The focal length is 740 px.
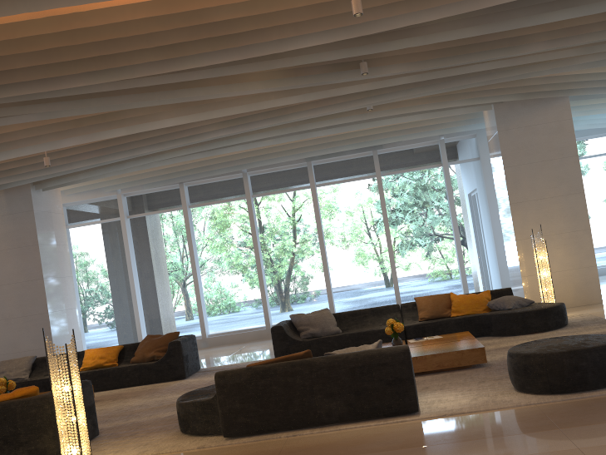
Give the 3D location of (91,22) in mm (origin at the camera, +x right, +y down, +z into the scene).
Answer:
(-1935, -1873, 6824)

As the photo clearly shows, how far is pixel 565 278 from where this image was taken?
12309 mm

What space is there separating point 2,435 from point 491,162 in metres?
9.95

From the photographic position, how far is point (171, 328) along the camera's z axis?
15776 mm

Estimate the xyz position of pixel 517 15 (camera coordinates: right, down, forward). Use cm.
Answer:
(224, -222, 774)

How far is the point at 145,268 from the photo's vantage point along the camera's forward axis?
15901mm

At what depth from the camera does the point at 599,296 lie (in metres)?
12.2

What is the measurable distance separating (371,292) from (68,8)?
9.92m

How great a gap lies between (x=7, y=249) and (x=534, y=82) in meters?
9.60

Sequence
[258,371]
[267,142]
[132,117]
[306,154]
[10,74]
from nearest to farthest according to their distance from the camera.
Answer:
[258,371], [10,74], [132,117], [267,142], [306,154]

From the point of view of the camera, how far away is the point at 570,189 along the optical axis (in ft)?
40.5

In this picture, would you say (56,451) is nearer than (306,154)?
Yes

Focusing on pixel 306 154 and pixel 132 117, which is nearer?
pixel 132 117

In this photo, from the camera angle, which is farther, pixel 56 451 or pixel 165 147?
pixel 165 147

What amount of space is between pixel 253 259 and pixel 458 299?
5.96m

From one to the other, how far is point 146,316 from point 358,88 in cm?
831

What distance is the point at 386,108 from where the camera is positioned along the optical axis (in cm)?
1154

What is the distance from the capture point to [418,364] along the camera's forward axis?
782 centimetres

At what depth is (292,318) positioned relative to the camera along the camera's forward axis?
11.1 meters

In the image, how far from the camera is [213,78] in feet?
28.1

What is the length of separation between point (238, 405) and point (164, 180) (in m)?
10.00

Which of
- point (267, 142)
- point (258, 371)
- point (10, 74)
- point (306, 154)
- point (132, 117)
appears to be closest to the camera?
point (258, 371)

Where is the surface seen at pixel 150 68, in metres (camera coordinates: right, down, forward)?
(-1.54, -1.60, 7.48)
